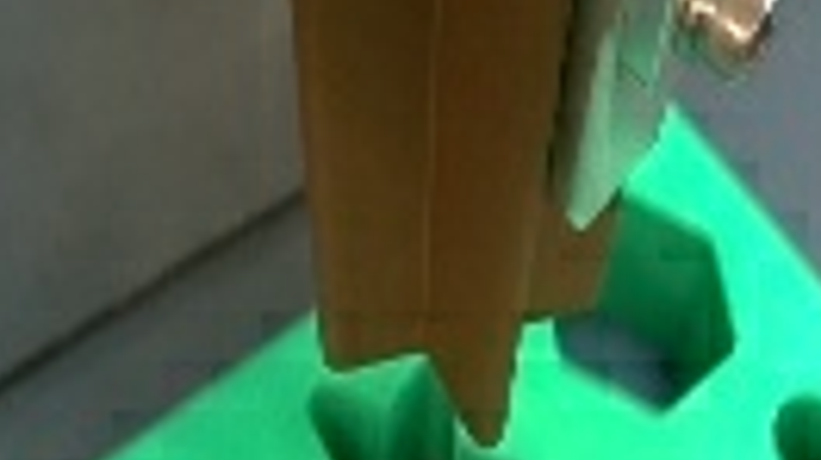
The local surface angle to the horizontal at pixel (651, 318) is 87 degrees.
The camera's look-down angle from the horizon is 54 degrees.
